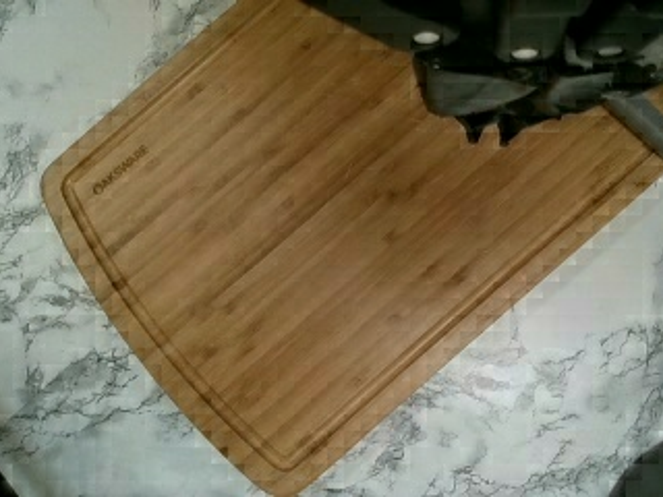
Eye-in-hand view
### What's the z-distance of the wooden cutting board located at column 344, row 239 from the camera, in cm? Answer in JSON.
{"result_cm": 44.2}

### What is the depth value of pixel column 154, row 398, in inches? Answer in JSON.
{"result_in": 18.1}

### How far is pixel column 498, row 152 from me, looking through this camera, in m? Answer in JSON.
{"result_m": 0.429}

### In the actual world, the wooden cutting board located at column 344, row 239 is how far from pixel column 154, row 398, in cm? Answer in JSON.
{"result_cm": 17.4}

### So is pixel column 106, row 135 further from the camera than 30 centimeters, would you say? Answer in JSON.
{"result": true}

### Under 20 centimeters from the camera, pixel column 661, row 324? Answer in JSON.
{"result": false}

